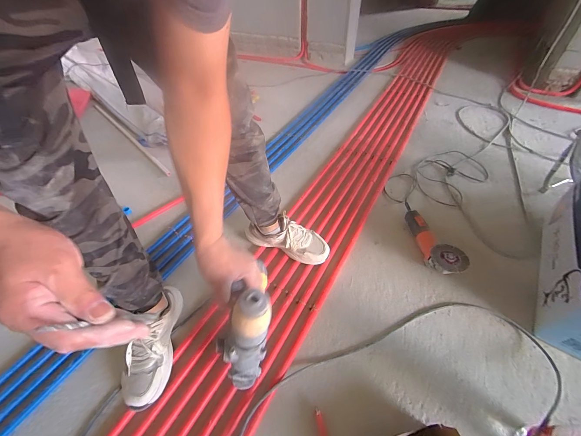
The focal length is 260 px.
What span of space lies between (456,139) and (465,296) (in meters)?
0.927

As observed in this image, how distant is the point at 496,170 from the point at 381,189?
1.860 ft

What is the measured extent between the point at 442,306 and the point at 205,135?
2.542 feet

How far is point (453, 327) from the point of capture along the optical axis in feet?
2.316

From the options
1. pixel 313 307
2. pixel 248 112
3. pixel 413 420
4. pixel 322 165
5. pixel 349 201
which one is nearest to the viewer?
pixel 248 112

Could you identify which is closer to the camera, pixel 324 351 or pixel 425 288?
pixel 324 351

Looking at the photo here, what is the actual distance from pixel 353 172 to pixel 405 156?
31.9 centimetres

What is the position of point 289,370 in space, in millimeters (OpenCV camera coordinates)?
(-3, 386, 655)

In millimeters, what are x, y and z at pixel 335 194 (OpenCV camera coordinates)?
(190, -100, 1095)

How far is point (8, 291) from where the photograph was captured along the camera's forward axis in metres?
0.207

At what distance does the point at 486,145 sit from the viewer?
1272 mm

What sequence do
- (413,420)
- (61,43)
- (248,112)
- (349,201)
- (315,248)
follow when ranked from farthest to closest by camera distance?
(349,201) → (315,248) → (413,420) → (248,112) → (61,43)

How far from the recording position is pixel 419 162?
1.219m

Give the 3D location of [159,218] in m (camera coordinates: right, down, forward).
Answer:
(-0.506, 0.001, 0.999)

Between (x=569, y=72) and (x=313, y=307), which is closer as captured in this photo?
(x=313, y=307)

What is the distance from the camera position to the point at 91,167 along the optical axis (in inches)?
17.58

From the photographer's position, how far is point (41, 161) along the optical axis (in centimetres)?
36.2

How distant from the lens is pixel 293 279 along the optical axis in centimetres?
82.2

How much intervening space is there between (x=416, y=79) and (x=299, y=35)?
1.046 m

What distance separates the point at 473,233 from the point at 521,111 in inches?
46.33

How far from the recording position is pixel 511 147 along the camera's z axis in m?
1.255

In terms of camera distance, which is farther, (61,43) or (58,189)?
(58,189)

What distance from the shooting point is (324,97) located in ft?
5.507
